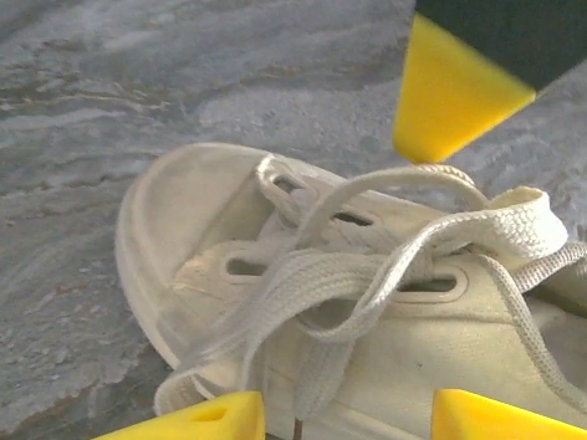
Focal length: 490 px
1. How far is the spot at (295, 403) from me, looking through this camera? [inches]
Approximately 6.0 inches.
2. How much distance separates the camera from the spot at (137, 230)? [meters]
Approximately 0.189 meters.
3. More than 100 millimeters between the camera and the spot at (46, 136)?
Yes.
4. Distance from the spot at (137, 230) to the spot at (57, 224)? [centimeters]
Approximately 8.6 centimeters.
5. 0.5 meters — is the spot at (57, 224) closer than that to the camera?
Yes.
